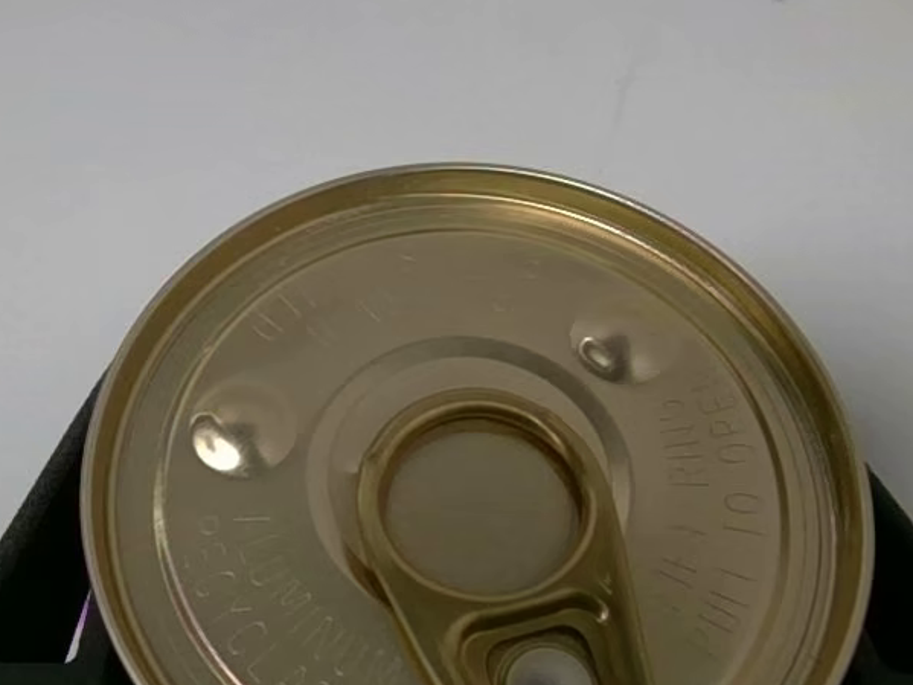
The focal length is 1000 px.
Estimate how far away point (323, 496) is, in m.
0.09
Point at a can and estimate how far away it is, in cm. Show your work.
Position in the image: (474, 498)
Edges: (83, 520), (869, 520)
Size in pixels = 869 − 83 = 786 px
Real size ≈ 7.2 cm
Depth = focal length × real size ÷ size in pixels = 1000 × 7.2 ÷ 786 = 9.2 cm
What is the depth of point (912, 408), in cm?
13.8
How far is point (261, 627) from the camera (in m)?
0.09
